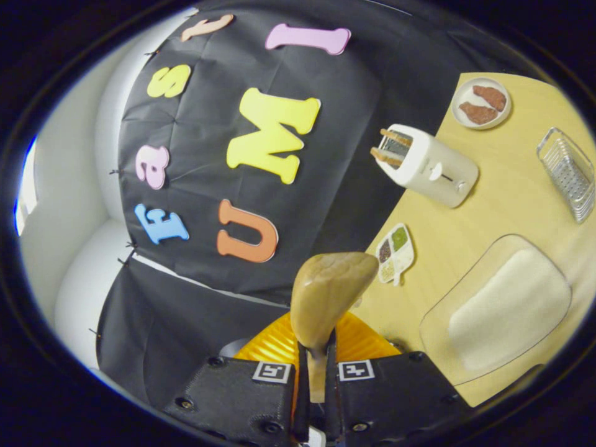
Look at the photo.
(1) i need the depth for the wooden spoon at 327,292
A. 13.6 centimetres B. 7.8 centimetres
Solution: B. 7.8 centimetres
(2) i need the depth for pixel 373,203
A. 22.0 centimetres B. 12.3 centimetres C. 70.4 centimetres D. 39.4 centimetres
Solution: C. 70.4 centimetres
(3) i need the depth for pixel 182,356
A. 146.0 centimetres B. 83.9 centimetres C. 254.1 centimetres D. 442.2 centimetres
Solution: B. 83.9 centimetres
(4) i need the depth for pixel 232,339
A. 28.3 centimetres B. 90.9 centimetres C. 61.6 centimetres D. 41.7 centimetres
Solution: B. 90.9 centimetres
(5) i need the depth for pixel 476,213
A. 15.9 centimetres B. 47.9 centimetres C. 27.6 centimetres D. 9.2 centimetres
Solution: C. 27.6 centimetres
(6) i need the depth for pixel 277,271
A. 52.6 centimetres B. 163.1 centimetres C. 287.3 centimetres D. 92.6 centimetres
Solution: D. 92.6 centimetres
